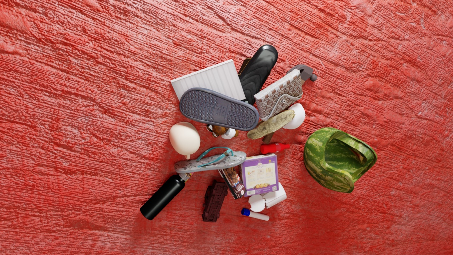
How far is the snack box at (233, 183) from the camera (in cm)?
120.3
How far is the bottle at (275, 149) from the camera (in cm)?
126.7
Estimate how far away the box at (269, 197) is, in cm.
131.7
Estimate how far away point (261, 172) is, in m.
1.232
